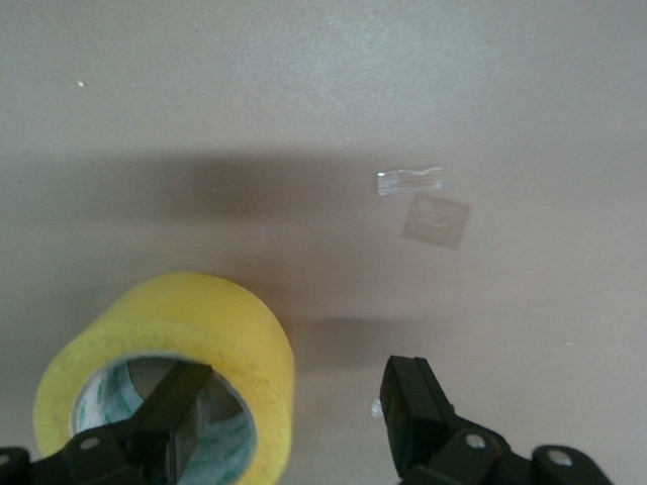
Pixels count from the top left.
(1) depth from camera for the tape at x=192, y=318
Solution: approximately 6 inches
(2) What's the z-distance of the surface at x=407, y=139 from the camera?
Solution: approximately 7 inches
(3) What's the camera's distance to the surface at x=588, y=95?
Solution: approximately 7 inches
(4) Checking: how far is the surface at x=96, y=179 from my camera right now?
Solution: approximately 7 inches
